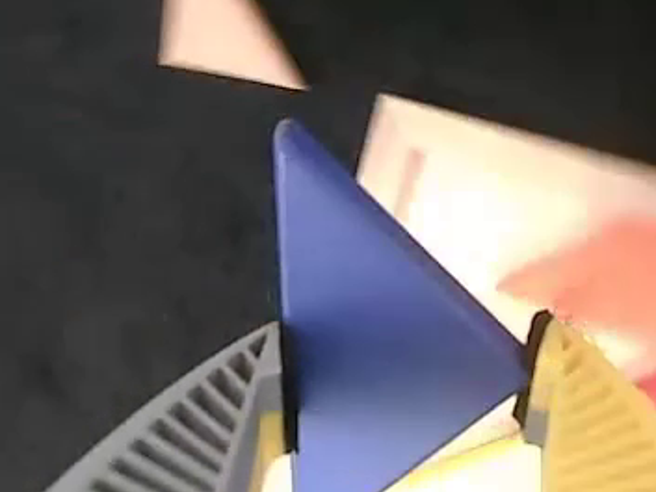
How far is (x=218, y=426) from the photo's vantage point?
0.341ft

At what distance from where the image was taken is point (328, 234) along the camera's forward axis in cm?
11.7

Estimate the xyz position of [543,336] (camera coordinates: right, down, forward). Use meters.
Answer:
(0.032, 0.014, 0.125)

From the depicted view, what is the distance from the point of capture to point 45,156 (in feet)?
0.734

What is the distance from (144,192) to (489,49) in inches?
3.69

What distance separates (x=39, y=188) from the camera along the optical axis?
22.6 cm

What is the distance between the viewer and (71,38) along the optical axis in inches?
8.46

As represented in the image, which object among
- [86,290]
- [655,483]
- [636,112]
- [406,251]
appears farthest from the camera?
[86,290]

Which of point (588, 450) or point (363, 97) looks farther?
point (363, 97)

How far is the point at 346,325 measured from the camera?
0.122 m

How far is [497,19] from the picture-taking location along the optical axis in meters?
0.183

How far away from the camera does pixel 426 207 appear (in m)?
0.194

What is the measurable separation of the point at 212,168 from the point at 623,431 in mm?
132

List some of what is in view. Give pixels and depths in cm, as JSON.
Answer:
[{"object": "dark blue triangle", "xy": [370, 316], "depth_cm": 12.1}, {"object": "pale triangle", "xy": [212, 15], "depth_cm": 20.2}]

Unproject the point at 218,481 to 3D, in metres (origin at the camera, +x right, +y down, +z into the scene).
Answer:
(-0.012, 0.026, 0.096)

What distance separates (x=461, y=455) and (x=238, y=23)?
4.56 inches

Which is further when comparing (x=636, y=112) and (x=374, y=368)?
(x=636, y=112)

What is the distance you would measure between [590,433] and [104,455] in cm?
5.8
